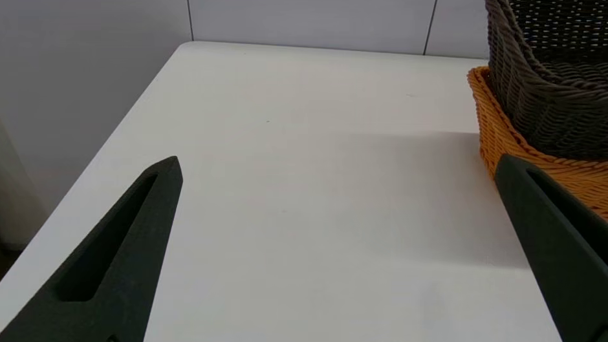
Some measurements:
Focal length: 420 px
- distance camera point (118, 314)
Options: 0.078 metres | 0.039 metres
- 0.078 metres
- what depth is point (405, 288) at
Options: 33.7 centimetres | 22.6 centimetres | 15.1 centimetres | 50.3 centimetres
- 33.7 centimetres
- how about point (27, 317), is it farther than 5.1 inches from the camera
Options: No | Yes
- No
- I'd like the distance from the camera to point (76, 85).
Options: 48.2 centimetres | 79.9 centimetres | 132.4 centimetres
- 79.9 centimetres
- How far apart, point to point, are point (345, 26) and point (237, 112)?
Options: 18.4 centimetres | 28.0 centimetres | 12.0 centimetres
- 28.0 centimetres
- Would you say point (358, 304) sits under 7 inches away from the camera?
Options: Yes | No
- No
